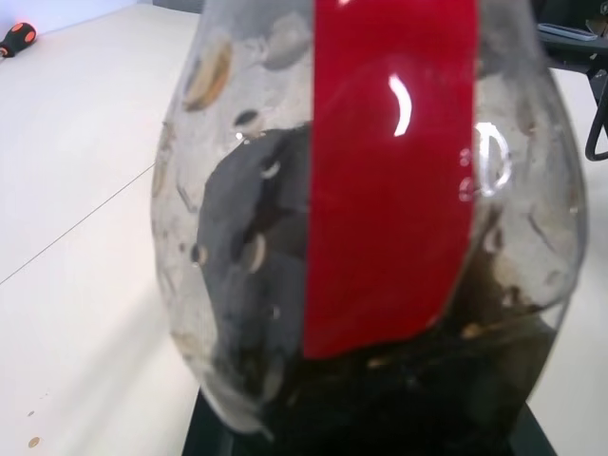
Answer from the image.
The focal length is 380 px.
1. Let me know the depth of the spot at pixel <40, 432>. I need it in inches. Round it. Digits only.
7
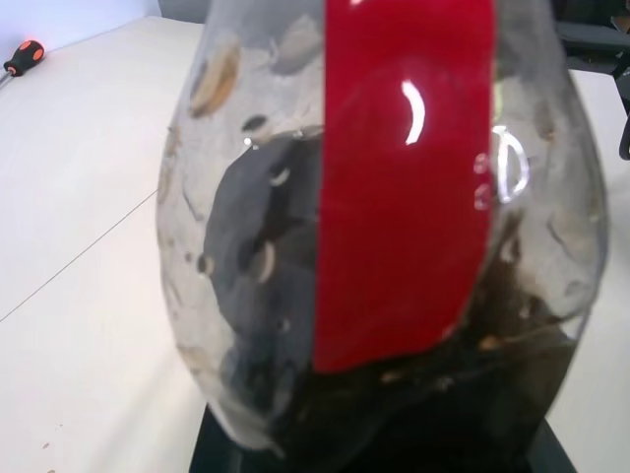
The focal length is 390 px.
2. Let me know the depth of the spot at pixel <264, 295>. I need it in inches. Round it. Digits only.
4
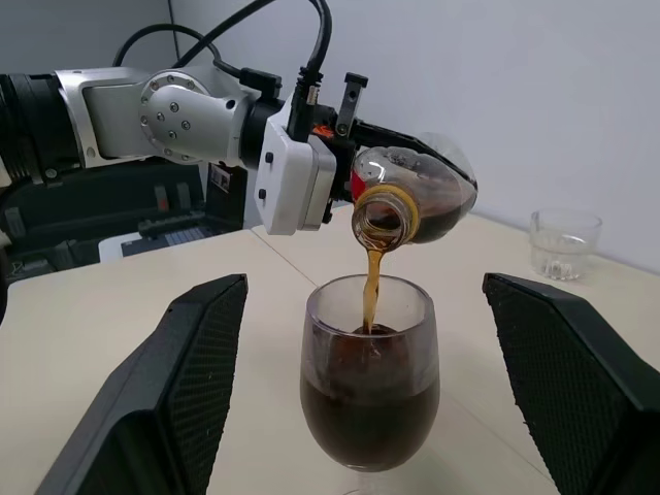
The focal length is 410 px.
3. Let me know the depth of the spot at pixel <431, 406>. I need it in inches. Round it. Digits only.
7
